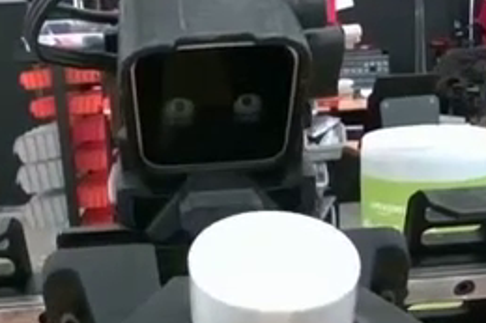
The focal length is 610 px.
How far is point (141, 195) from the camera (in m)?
0.176
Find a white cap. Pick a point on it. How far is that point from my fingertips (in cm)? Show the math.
Where the fingertips would meet: at (257, 299), depth ≈ 10.9 cm
White cap: at (273, 260), depth ≈ 8.3 cm
Forward = object depth − fingertip depth = 8.3 − 10.9 = -2.6 cm
Right of the fingertips ≈ 0.0 cm
Down from the fingertips ≈ -1.0 cm
Distance = √(forward² + right² + down²) = √((-2.6)² + 0.0² + (-1.0)²) = 2.8 cm
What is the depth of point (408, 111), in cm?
209.1
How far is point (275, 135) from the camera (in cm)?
17.6
